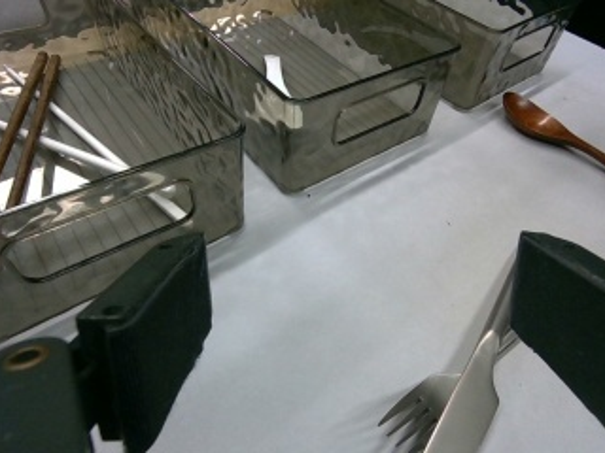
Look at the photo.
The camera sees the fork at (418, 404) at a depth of 0.198 m.
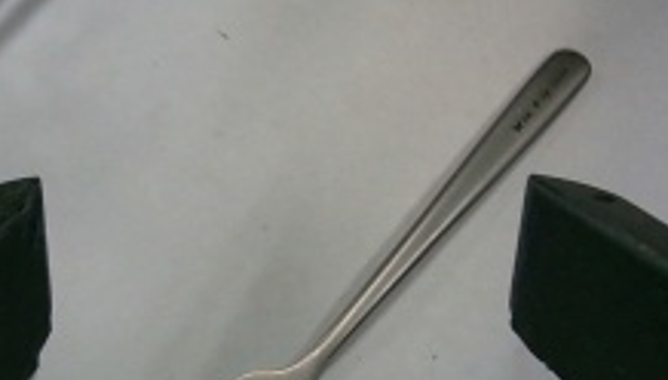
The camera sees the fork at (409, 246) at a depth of 0.182 m.
